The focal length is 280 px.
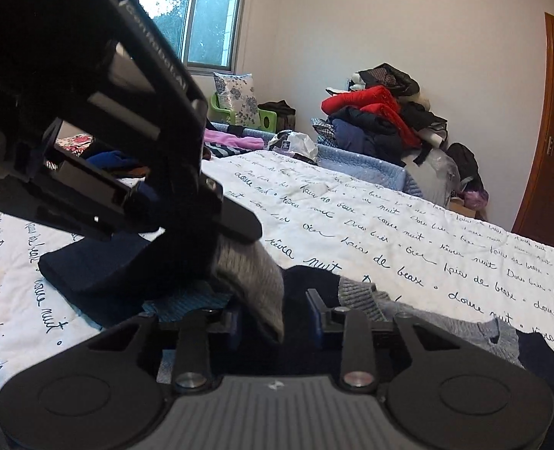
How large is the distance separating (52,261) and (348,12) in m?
2.89

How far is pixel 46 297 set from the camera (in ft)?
0.66

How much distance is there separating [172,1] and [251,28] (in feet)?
2.99

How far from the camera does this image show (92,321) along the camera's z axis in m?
0.20

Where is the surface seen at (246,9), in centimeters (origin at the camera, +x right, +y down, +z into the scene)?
(-29.9, -213.2, 222.2)

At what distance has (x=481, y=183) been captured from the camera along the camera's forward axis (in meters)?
1.70

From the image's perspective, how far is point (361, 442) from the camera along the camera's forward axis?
0.121ft

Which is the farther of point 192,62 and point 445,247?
point 192,62

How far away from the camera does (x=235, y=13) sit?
2184mm

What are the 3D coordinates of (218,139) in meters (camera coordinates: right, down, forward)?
(-0.226, -0.331, 1.056)

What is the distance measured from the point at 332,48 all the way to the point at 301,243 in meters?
2.62

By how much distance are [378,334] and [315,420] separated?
4.5 centimetres

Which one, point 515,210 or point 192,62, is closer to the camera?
point 515,210

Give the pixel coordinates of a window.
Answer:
(199,19)

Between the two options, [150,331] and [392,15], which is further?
[392,15]

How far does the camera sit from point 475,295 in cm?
27.8

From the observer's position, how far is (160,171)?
0.09 metres

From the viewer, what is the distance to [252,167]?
0.66 metres
